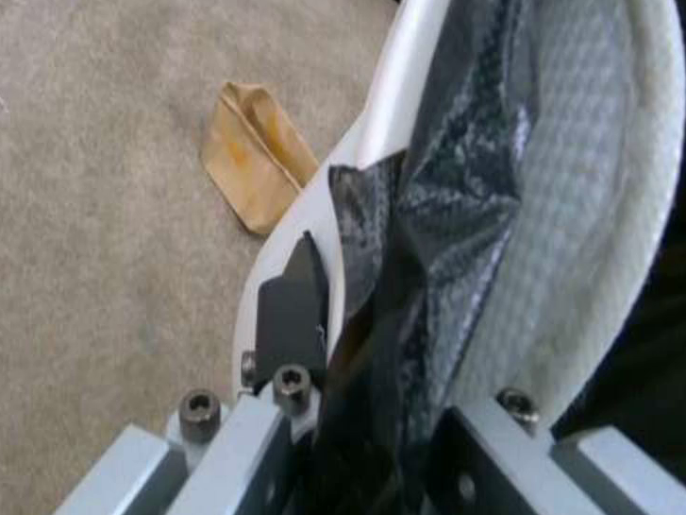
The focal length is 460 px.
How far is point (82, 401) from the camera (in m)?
0.42
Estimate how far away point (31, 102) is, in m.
0.54
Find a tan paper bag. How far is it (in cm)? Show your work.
Pixel: (253, 157)
Edges: (213, 181), (292, 127)
Size in the image = √((292 − 213)² + (181 − 127)²) = 96 px
True size ≈ 12.2 cm
Distance from the camera = focal length × true size / size in the image = 460 × 12.2 / 96 = 58.5 cm
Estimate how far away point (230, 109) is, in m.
0.60
